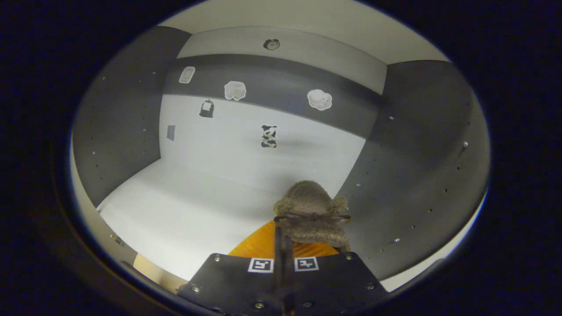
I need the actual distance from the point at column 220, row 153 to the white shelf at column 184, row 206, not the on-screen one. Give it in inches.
about 5.9 inches
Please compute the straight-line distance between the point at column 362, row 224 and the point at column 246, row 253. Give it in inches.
about 8.0 inches
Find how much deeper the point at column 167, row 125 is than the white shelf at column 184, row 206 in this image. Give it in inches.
about 1.8 inches
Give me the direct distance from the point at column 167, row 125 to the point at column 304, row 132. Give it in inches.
about 13.1 inches
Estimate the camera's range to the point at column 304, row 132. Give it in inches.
about 10.2 inches
